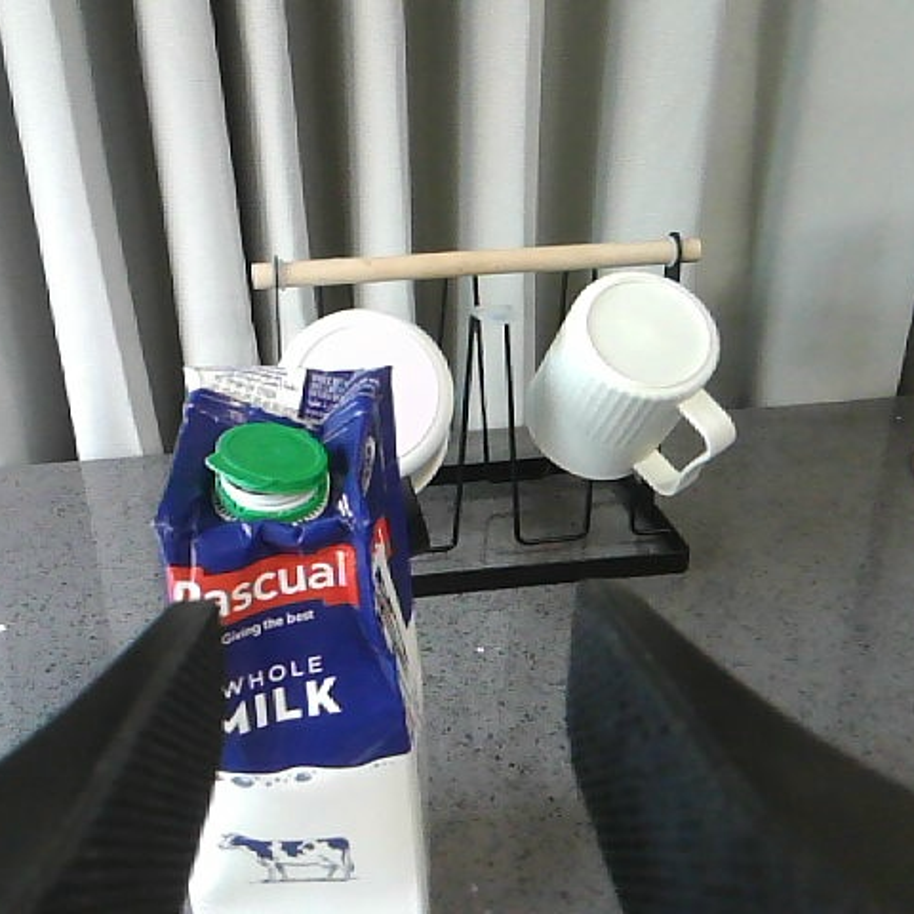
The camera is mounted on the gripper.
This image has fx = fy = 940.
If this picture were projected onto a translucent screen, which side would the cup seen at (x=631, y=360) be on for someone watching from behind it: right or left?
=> Left.
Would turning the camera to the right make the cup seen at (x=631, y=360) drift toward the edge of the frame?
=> No.
